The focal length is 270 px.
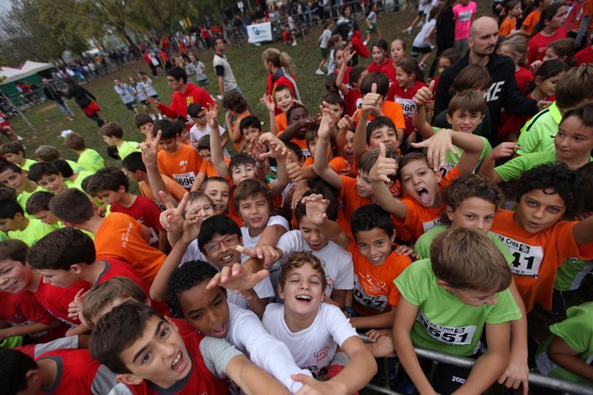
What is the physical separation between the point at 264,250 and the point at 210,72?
18861 mm

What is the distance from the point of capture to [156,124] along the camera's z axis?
450 cm

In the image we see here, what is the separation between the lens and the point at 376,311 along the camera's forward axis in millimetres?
2797

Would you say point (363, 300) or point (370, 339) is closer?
point (370, 339)

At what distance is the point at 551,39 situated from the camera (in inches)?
209

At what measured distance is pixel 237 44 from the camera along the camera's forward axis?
23672 mm

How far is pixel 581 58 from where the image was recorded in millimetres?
4680

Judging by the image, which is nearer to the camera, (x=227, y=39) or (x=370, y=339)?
(x=370, y=339)

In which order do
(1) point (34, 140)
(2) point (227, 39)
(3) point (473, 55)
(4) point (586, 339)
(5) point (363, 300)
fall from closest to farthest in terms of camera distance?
1. (4) point (586, 339)
2. (5) point (363, 300)
3. (3) point (473, 55)
4. (1) point (34, 140)
5. (2) point (227, 39)

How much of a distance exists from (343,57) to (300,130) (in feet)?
6.62

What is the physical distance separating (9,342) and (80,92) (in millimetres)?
10939

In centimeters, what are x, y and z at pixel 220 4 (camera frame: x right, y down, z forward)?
(-956, -2425, 3459)

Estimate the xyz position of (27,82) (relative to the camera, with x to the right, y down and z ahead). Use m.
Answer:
(-24.40, -10.41, 24.91)

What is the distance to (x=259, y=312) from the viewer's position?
2439mm

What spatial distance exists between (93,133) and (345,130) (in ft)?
45.2

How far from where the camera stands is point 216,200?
3.48m

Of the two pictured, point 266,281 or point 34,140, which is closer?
point 266,281

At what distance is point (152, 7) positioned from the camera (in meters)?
31.1

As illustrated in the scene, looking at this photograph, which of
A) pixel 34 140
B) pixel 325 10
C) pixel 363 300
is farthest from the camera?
pixel 325 10

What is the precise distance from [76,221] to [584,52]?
7.98 metres

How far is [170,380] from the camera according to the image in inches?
68.6

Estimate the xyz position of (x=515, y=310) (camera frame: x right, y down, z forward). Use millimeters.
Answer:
(1532, 788, 1924)

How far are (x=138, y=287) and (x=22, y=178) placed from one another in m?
4.55
